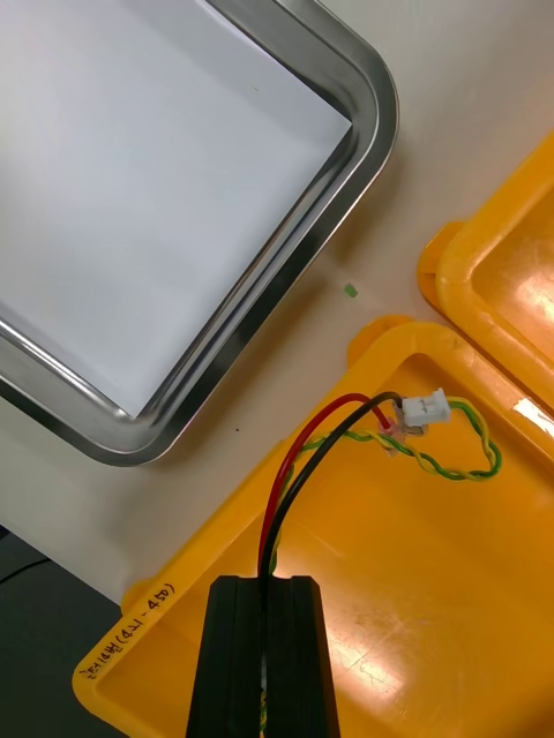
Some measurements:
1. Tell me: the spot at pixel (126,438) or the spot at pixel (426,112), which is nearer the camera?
the spot at pixel (426,112)
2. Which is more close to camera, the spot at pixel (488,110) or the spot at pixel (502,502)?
the spot at pixel (488,110)
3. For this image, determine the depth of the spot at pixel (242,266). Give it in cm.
around 25.9cm
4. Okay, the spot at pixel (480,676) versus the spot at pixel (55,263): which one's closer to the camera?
the spot at pixel (55,263)
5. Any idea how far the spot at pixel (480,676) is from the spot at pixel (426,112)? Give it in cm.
around 37.6cm
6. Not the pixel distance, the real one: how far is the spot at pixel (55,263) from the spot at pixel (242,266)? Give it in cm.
around 11.1cm
